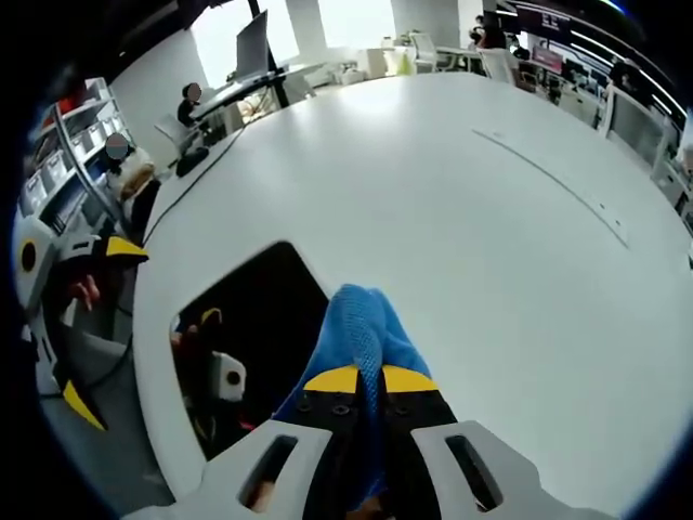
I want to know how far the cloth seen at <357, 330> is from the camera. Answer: 11.5 cm.
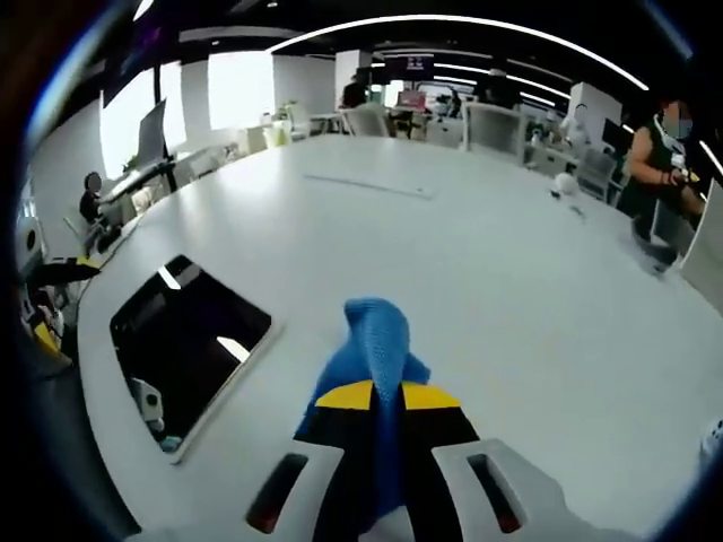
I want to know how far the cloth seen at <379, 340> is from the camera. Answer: 11.5 cm.
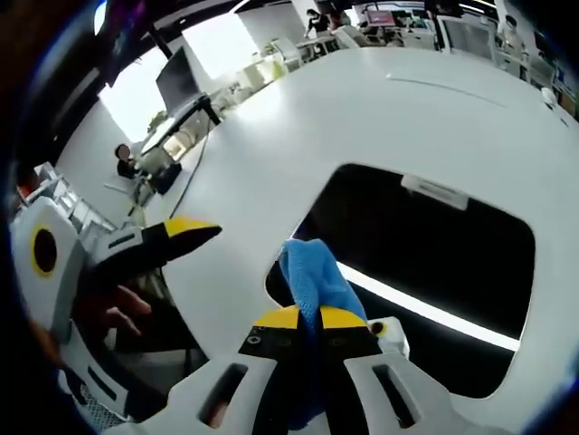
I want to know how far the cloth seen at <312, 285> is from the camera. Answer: 11.2 cm.
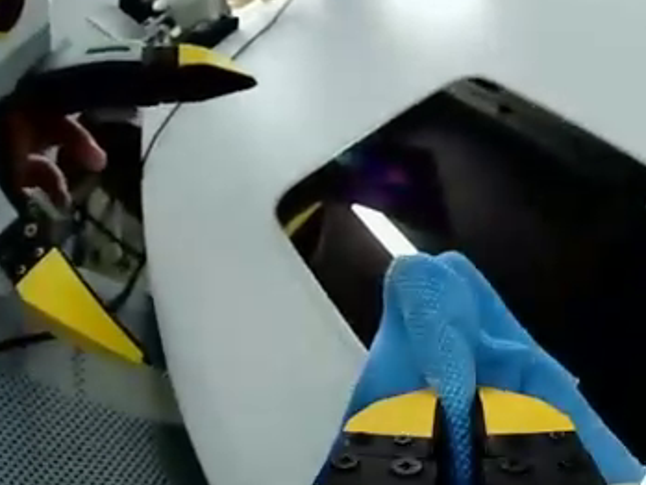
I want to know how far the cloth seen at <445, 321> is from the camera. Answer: 11.4 cm.
